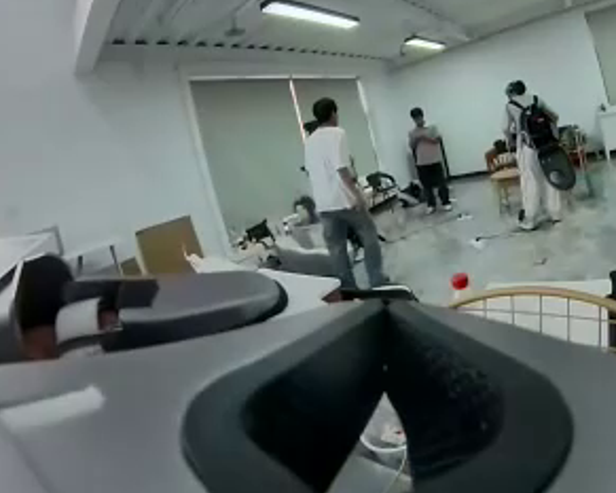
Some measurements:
Measured from the camera, is the spot at pixel (x=553, y=259) farther than the spot at pixel (x=411, y=204)? True or false?
=> false
How far away does the spot at pixel (x=379, y=98) sit from the point where this was shot?
=> 503 centimeters
what is distance between the spot at pixel (x=572, y=140) and the spot at pixel (x=553, y=259)
=> 298 centimeters
From the spot at pixel (x=411, y=204), how far is the spot at pixel (x=267, y=47)?
=> 332 centimeters
For the spot at pixel (x=464, y=70) and the spot at pixel (x=572, y=140), which is farther from the camera?
=> the spot at pixel (x=464, y=70)
Can you tell if the spot at pixel (x=267, y=47) is more than 900 centimeters away from the camera? True or false?
=> false
Calculate the distance from the spot at pixel (x=257, y=185) to the spot at pixel (x=464, y=70).
=> 374 centimeters
Tell me how far into the scene the spot at pixel (x=257, y=185) sits, measured from the camera.
=> 426 centimeters
